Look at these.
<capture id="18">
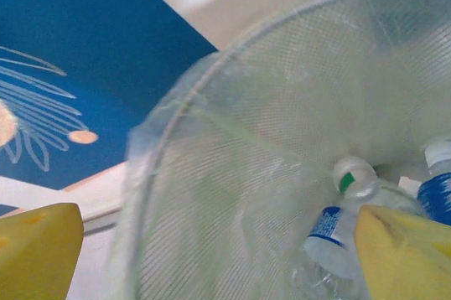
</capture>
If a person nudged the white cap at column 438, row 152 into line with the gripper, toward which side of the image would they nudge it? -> left
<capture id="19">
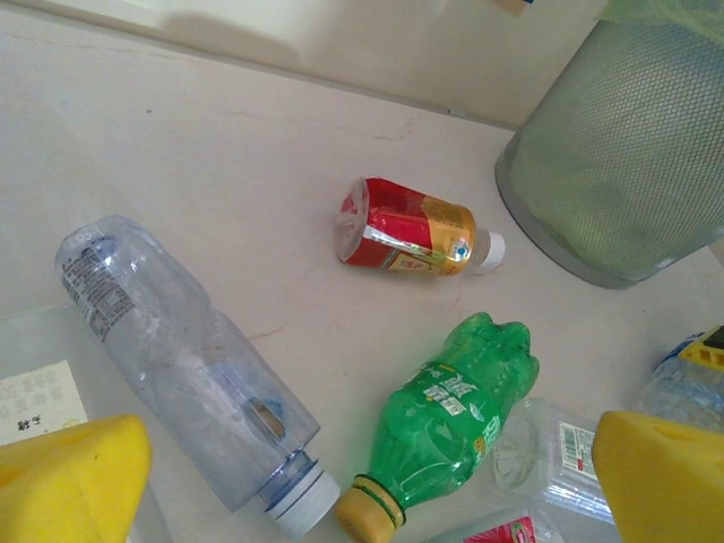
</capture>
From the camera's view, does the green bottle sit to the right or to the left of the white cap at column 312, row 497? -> right
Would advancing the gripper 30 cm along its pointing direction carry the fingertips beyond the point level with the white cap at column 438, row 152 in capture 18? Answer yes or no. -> yes
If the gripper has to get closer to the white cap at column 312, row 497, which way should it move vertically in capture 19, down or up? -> down
